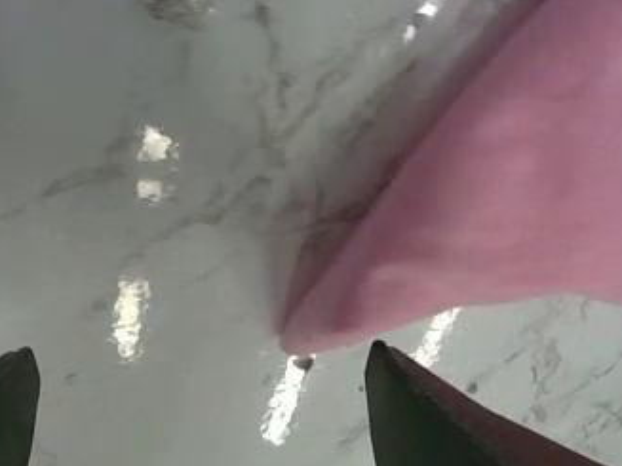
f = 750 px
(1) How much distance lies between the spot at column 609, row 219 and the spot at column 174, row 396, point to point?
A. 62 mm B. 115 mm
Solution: B. 115 mm
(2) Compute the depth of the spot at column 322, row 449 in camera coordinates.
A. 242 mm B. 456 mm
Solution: A. 242 mm
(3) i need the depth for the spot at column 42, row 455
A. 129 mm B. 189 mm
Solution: B. 189 mm
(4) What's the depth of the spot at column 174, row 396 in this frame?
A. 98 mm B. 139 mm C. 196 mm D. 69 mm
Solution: C. 196 mm
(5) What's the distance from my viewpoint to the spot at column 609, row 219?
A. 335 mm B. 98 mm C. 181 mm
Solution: C. 181 mm
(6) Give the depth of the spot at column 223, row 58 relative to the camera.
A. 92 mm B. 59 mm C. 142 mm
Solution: C. 142 mm
